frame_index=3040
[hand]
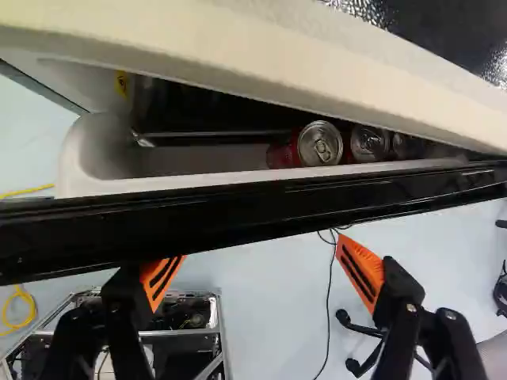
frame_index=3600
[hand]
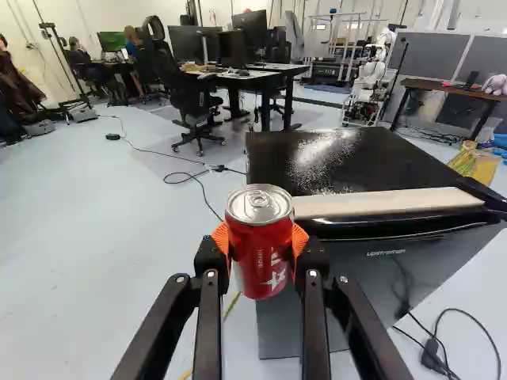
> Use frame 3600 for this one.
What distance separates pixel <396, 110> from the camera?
104.0 inches.
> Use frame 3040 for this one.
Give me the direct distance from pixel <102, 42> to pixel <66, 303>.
35.6 inches.
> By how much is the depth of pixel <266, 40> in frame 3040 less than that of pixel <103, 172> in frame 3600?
71.4 inches.
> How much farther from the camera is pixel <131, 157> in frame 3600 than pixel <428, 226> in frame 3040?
33.7 inches.
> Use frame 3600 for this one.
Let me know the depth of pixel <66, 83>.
162.7 inches.
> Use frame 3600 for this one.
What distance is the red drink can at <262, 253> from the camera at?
6.3 inches.
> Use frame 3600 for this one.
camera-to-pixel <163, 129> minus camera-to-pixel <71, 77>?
-51.2 inches.
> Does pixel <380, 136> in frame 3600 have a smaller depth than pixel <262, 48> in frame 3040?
No.
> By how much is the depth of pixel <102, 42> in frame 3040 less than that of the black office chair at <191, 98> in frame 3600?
69.0 inches.
